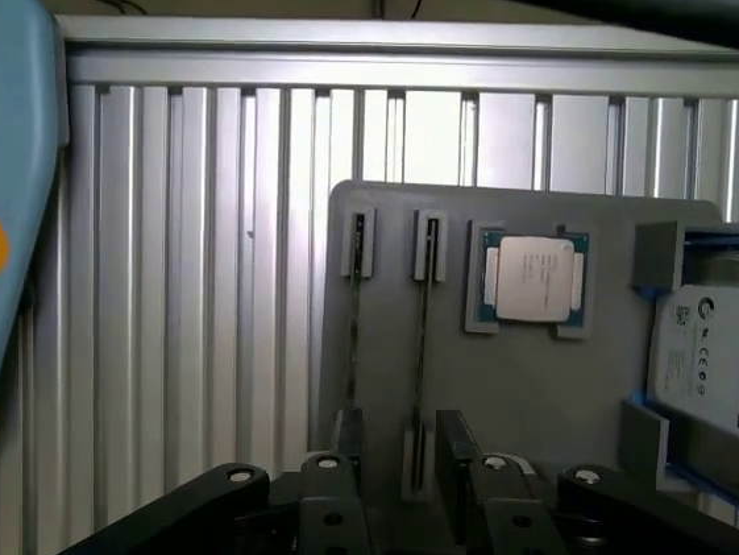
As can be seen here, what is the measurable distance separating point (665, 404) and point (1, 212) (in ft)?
1.097

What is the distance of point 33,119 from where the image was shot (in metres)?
0.241

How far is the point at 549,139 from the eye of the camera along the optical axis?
0.922 feet

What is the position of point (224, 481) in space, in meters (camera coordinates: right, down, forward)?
(-0.028, 0.040, 0.099)

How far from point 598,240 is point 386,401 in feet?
0.463

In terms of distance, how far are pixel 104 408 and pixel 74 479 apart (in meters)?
0.044

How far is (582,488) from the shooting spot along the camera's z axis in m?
0.101

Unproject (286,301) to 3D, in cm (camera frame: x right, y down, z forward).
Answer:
(-4.5, 1.3, 28.3)

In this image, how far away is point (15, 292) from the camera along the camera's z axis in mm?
248

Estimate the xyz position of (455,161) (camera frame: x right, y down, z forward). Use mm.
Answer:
(46, -62, 280)

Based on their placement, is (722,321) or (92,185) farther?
(92,185)

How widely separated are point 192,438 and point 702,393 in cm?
25.4

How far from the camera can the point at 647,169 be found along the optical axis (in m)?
0.282

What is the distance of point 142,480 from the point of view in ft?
0.932

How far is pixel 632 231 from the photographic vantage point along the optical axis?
0.902 ft

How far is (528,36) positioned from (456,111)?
55 mm

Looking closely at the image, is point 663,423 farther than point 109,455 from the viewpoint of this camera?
No

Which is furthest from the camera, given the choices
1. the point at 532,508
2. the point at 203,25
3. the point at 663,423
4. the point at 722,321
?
the point at 203,25

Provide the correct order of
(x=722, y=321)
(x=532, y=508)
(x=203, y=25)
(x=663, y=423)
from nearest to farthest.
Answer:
(x=532, y=508) < (x=722, y=321) < (x=663, y=423) < (x=203, y=25)

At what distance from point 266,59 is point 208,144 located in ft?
0.182

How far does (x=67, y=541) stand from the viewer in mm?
284

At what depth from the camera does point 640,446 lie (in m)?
0.257

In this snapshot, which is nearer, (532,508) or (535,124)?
(532,508)
